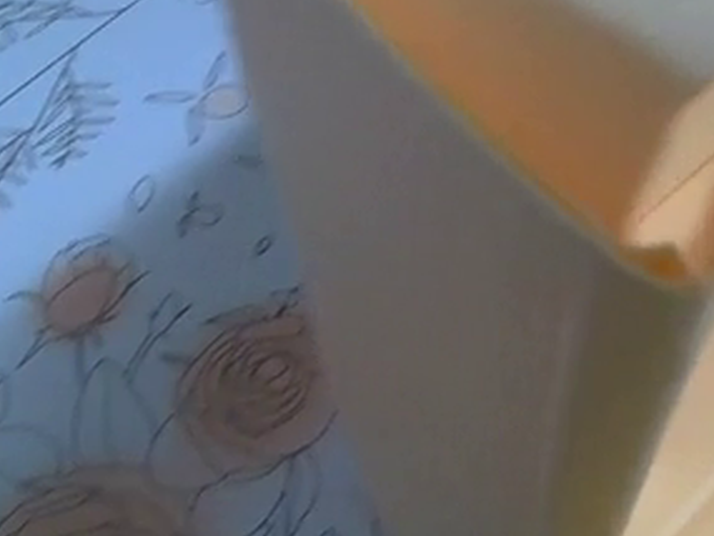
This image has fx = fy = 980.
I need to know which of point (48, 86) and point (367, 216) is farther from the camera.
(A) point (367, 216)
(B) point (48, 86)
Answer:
B
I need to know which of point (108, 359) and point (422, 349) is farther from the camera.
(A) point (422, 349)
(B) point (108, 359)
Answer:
B
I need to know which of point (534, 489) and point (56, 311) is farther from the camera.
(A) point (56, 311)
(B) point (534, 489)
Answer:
A
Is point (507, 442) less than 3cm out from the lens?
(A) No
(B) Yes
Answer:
A
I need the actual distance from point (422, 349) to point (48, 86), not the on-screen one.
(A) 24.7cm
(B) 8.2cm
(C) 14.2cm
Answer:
C
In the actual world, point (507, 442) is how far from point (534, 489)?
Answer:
0.5cm
